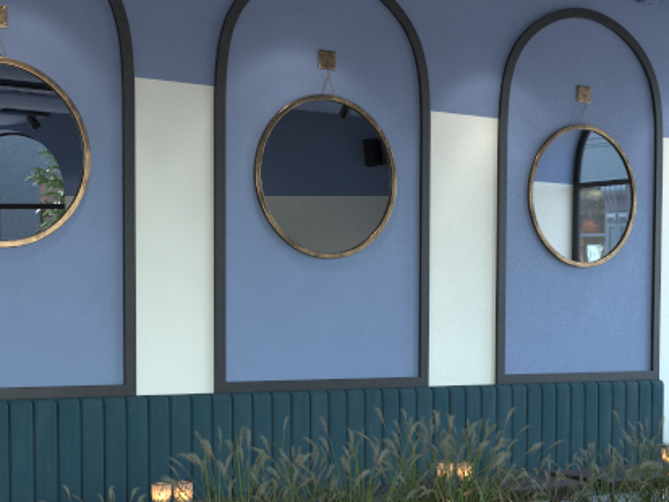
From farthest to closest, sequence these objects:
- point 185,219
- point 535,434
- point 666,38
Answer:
point 666,38 → point 535,434 → point 185,219

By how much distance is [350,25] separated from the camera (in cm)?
782

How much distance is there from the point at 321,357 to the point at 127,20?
195 cm

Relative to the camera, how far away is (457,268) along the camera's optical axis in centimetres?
815

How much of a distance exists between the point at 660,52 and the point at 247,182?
9.98 ft

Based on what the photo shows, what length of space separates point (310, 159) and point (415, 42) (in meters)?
0.94

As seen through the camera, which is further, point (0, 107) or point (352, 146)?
point (352, 146)

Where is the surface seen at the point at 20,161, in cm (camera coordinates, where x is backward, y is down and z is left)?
(-688, -40, 142)

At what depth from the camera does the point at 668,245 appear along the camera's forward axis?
901 cm

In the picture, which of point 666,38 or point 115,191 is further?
point 666,38

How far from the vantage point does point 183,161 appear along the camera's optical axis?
731 cm

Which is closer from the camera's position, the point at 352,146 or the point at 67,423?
the point at 67,423

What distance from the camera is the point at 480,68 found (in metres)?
8.26

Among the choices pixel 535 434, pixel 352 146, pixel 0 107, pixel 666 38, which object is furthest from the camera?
pixel 666 38

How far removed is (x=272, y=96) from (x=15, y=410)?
2.07 m

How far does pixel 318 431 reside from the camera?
24.8 feet

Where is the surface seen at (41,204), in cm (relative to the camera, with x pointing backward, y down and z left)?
(-692, -20, 134)

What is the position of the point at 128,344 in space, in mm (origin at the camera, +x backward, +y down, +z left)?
(-7098, 455, 981)

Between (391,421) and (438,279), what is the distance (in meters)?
0.87

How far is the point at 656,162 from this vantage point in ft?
29.3

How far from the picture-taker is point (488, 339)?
8.25 metres

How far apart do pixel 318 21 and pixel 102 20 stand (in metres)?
1.17

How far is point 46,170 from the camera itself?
6.94 m
